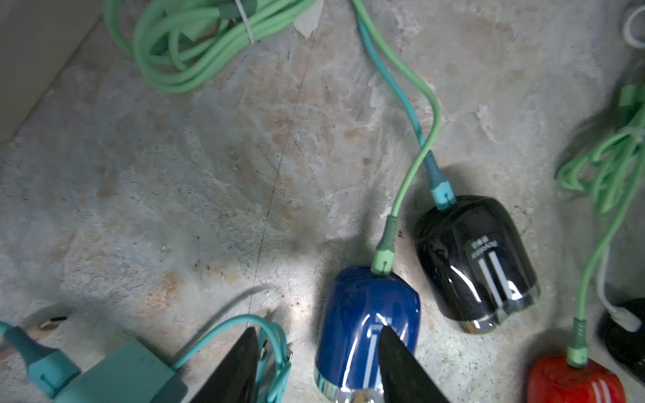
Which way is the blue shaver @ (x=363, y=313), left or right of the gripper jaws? To bring the tool in line with the blue shaver @ (x=363, y=313), nudge it right.
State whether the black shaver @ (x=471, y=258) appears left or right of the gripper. Relative to the end effector, the black shaver @ (x=471, y=258) falls on the right.
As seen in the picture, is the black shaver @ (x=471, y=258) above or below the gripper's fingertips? The black shaver @ (x=471, y=258) appears above the gripper's fingertips in the picture.
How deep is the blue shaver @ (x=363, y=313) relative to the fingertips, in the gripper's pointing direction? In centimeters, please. The approach depth from the fingertips to the blue shaver @ (x=363, y=313) is about 2.4 cm.
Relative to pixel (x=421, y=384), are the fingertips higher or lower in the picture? In the picture, the fingertips appear higher than pixel (x=421, y=384).
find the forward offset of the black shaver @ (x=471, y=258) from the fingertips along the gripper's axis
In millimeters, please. The forward distance from the fingertips along the approach axis to the black shaver @ (x=471, y=258) is 36 mm.
